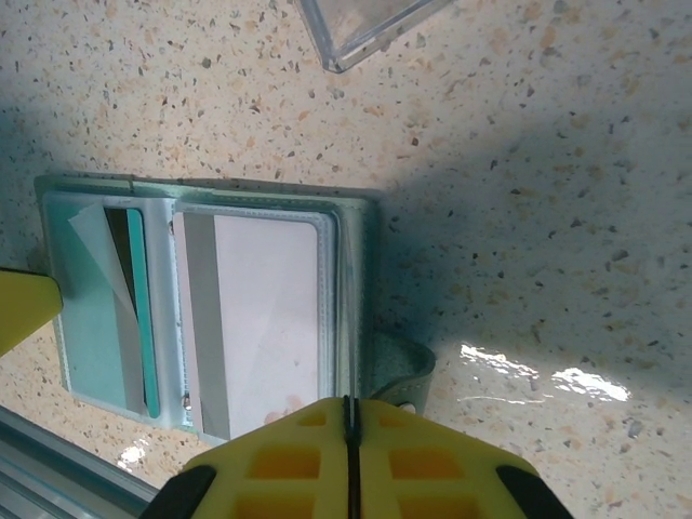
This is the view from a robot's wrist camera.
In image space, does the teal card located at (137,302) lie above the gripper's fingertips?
Yes
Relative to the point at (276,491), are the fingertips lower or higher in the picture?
Higher
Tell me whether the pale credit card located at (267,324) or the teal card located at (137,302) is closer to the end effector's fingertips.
The pale credit card
